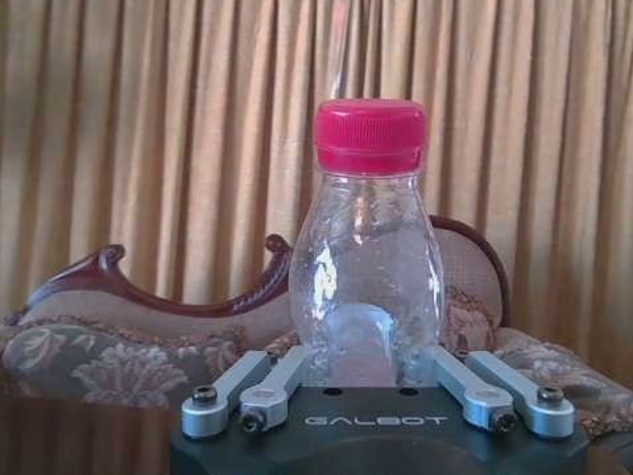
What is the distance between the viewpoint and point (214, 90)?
7.499ft

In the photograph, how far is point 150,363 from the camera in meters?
1.526

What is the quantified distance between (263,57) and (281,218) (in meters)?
0.722

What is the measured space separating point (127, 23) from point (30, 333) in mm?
1473

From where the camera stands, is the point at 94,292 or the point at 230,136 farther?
the point at 230,136

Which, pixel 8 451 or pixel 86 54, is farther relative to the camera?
pixel 86 54

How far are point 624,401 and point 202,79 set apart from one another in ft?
6.589

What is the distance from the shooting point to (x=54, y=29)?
2.321m

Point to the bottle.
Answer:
(365, 267)

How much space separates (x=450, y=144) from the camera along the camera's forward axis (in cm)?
231.6

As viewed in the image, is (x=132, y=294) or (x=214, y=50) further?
(x=214, y=50)

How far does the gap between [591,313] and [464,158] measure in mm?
887

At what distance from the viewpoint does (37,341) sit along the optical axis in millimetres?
1515

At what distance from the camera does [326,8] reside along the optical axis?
2263mm

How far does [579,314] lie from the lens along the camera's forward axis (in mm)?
2262

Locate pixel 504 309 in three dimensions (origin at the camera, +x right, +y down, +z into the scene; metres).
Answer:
(0.643, 0.245, 1.746)

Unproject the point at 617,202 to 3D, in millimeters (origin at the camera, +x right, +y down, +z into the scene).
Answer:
(1371, -159, 2285)

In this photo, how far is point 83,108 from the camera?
2333mm
